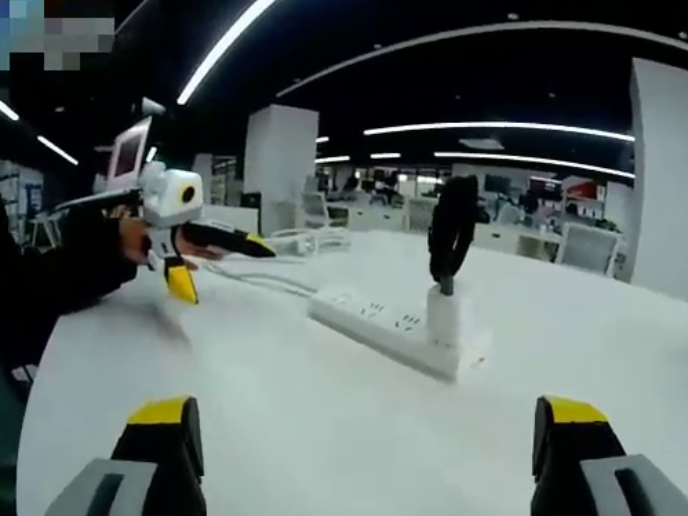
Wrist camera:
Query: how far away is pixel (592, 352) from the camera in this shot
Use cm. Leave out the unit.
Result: 27.4
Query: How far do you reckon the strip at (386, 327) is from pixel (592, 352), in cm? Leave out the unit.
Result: 29.9
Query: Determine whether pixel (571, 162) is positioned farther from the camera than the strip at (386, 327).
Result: yes
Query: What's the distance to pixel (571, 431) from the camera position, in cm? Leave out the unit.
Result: 6.0
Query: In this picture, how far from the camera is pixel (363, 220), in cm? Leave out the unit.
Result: 322.6
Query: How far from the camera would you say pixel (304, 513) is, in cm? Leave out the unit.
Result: 9.7
